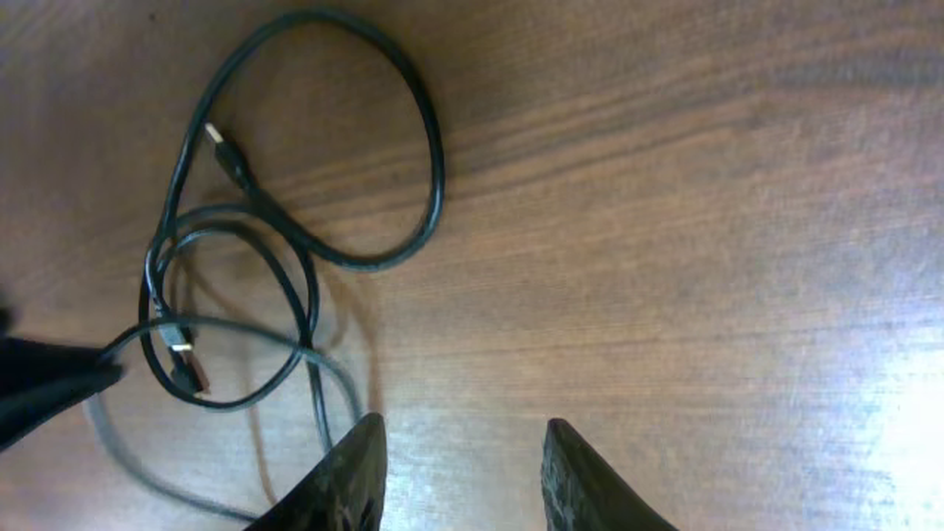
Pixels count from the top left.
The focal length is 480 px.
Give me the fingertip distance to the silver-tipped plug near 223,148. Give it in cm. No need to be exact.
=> 23
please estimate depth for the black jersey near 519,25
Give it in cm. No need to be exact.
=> Not found.
